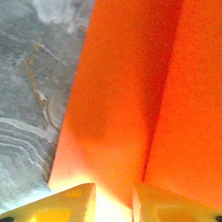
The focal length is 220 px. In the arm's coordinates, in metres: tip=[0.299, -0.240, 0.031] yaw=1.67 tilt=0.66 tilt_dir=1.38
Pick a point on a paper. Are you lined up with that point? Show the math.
Paper: at (153, 88)
Where the gripper would land if it went straight down: (96, 174)
Error right in the image ~ 0.033 m
Error up in the image ~ 0.033 m
Image right, in the arm's axes = (cos(yaw), sin(yaw)) = (cos(1.67), sin(1.67)) = (-0.099, 0.995)
Image up, in the arm's axes = (-sin(yaw), cos(yaw)) = (-0.995, -0.099)
Move = error right * image right + error up * image up = 0.033 * (-0.099, 0.995) + 0.033 * (-0.995, -0.099) = (-0.036, 0.030) m
New position = tip + move = (0.299, -0.240) + (-0.036, 0.030) = (0.263, -0.210) m
Distance to move = sqrt((-0.036)**2 + 0.030**2) = 0.047 m
Lined up (within 0.02 m)? 0.047 >= 0.02, so no
